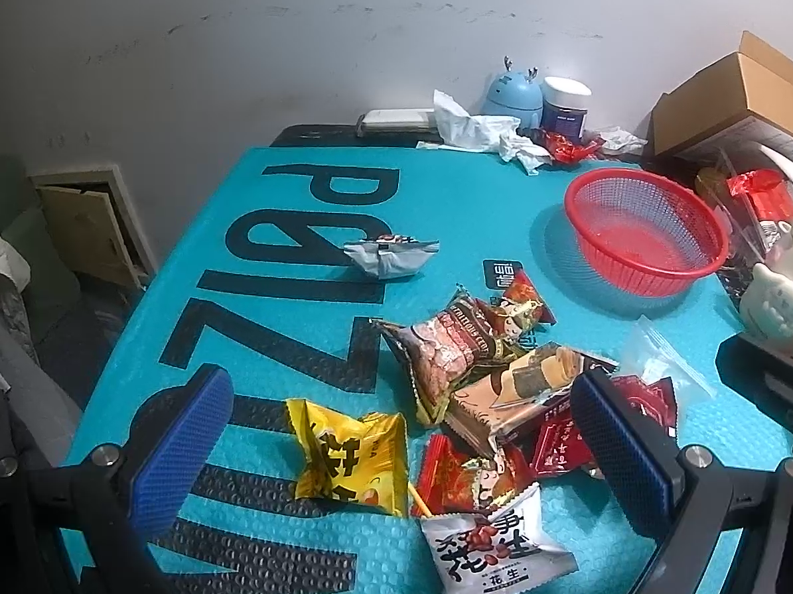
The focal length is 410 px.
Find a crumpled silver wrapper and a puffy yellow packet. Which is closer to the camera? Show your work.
Crumpled silver wrapper: pixel (388, 258), depth ≈ 33.5 cm
Puffy yellow packet: pixel (348, 457), depth ≈ 18.6 cm
Depths: 18.6 < 33.5
Answer: puffy yellow packet
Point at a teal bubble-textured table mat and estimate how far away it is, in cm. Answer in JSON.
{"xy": [292, 215], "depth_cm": 42.9}
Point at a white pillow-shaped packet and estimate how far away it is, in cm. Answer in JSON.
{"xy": [492, 546], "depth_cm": 16.3}
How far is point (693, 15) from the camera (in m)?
0.44
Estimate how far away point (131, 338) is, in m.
0.29
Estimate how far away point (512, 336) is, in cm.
29.0
